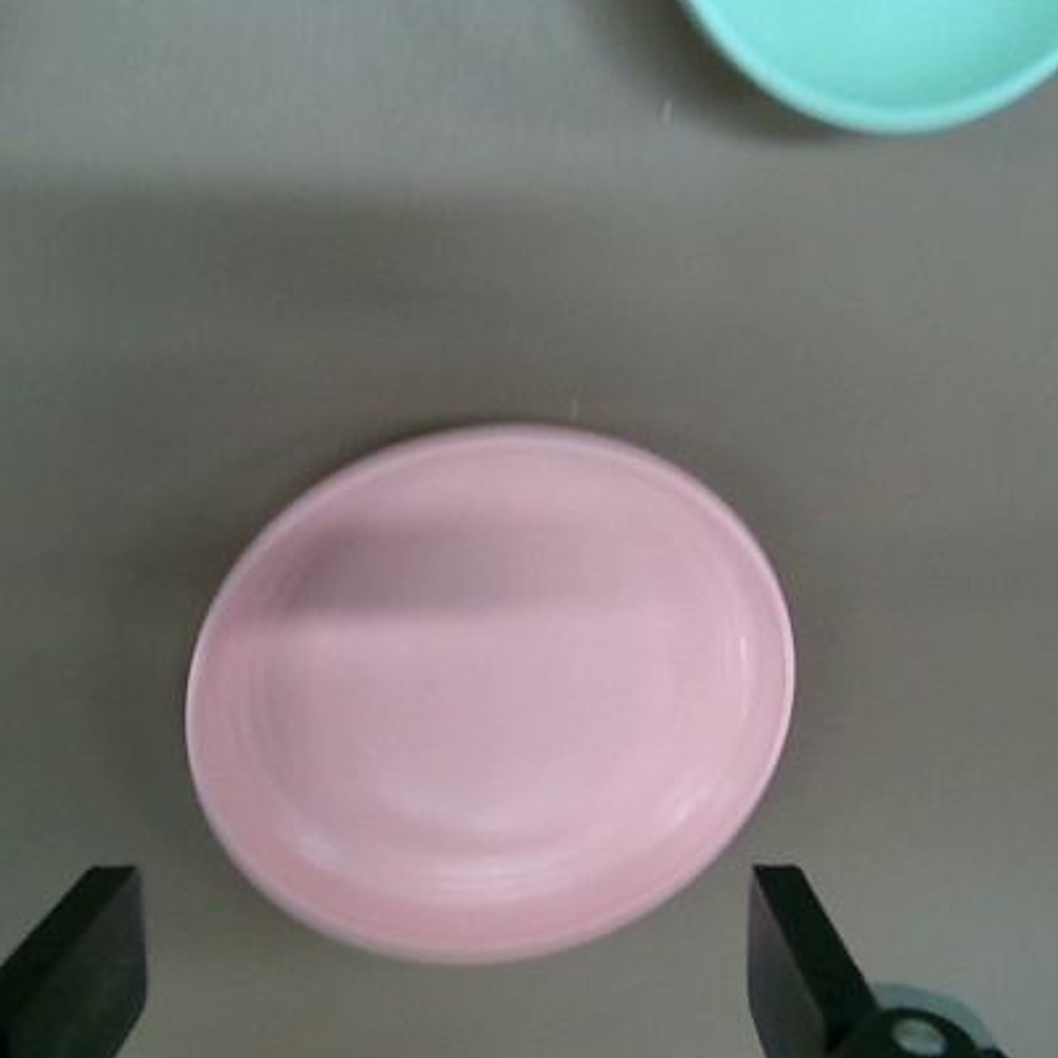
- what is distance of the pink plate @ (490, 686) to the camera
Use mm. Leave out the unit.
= 351
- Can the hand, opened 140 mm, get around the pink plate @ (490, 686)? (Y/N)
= N.
